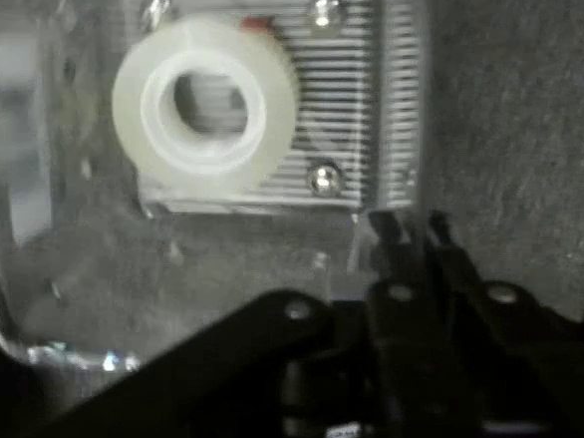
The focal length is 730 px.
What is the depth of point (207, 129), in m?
0.254
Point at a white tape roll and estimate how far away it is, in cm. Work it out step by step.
Pixel: (209, 167)
Edge pixels: (113, 97), (296, 115)
Size in the image = sqrt((296 - 113)^2 + (115 - 97)^2) = 184 px
Real size ≈ 6.1 cm
Depth = focal length * real size / size in the image = 730 * 6.1 / 184 = 24.2 cm
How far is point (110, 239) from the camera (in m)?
0.262
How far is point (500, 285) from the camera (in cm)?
13.0
